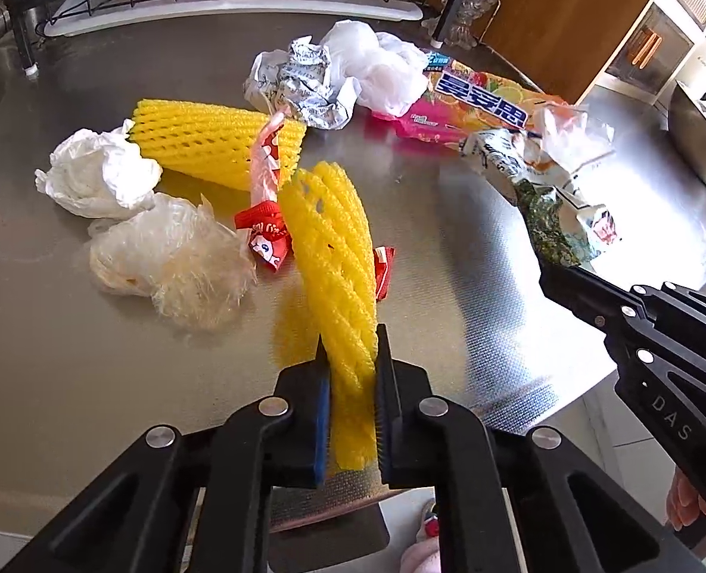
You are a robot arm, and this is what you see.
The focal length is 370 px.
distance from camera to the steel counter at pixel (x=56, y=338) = 12.6 cm
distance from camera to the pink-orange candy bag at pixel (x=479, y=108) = 25.6 cm
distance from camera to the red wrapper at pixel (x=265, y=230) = 15.9 cm
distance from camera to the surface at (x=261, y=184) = 14.9 cm
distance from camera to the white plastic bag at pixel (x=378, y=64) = 19.6 cm
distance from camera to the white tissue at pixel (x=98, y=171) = 12.1 cm
